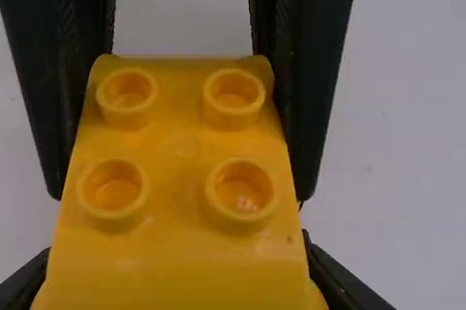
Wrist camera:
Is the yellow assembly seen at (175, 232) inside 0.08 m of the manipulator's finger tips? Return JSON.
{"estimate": true}
